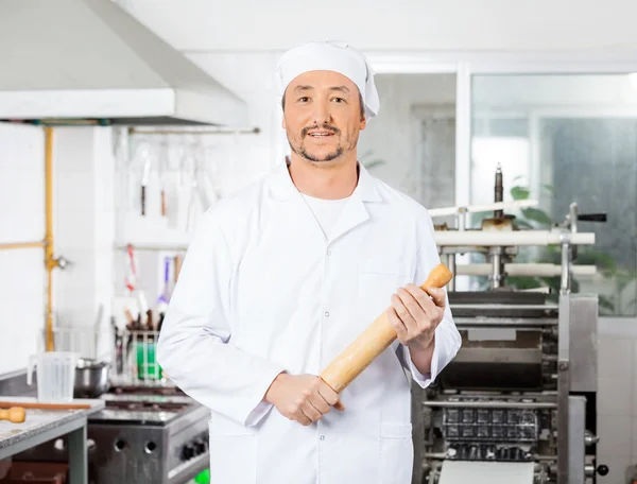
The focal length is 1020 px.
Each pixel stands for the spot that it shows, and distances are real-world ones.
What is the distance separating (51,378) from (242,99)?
4.95 ft

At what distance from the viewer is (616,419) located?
4238 mm

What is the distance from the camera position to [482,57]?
4.26 m

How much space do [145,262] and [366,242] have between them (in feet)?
8.30

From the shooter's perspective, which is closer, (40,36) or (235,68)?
(40,36)

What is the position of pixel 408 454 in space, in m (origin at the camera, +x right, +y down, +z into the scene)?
(0.17, 0.41, 1.98)

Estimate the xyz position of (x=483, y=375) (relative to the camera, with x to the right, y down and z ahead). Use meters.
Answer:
(0.50, 0.40, 3.09)

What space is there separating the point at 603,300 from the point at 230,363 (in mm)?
2804

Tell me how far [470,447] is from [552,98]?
1.81m

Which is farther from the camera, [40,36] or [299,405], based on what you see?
[40,36]

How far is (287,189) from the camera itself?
200 cm

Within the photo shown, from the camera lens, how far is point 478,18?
420 centimetres

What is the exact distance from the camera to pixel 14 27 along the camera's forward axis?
2988mm

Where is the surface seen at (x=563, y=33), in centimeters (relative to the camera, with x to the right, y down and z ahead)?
(101, -86, 420)

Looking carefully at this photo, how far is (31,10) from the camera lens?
3.05 m

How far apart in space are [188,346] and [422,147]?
2.63 metres

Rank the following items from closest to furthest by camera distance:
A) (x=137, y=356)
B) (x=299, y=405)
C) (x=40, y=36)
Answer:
(x=299, y=405)
(x=40, y=36)
(x=137, y=356)

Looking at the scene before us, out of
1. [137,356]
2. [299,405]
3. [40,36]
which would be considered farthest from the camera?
[137,356]

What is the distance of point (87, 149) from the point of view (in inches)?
167

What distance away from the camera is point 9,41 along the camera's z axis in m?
2.93

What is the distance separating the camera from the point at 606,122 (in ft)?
14.1

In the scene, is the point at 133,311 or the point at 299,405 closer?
the point at 299,405

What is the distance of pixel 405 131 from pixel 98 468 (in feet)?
6.30
